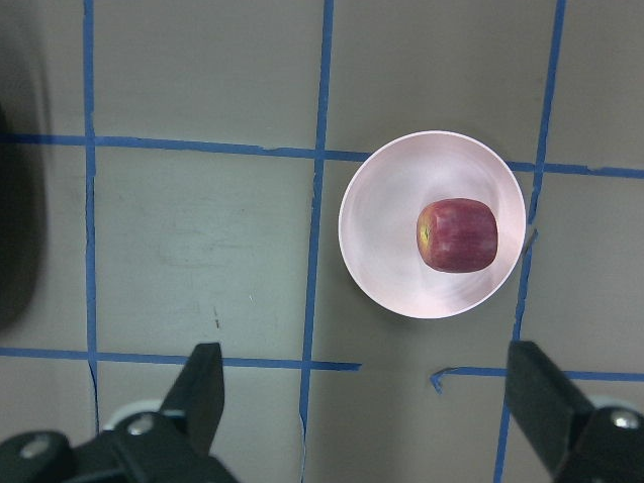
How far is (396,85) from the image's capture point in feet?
1.588

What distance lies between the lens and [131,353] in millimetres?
521

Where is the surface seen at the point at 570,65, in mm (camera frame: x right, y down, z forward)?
(259, -184, 487)

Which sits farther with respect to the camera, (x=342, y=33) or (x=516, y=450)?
(x=516, y=450)

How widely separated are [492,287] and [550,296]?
8.5 cm

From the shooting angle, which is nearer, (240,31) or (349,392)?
(240,31)

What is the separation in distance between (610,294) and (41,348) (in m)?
0.633

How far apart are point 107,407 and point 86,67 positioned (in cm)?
36.4

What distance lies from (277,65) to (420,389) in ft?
1.268

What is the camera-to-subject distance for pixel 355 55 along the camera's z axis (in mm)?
478

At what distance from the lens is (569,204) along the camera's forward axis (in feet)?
1.676

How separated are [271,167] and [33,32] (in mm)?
264

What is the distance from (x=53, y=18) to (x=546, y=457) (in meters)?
0.543

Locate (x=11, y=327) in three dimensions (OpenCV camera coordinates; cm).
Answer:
(-33.3, 9.3, 51.2)

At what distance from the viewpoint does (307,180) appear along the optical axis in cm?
49.7

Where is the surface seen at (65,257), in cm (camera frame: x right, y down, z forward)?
(-27.0, 1.6, 50.1)

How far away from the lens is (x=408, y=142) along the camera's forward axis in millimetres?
475

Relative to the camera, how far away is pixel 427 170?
1.619 feet

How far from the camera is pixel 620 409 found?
0.330ft

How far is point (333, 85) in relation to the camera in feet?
1.582
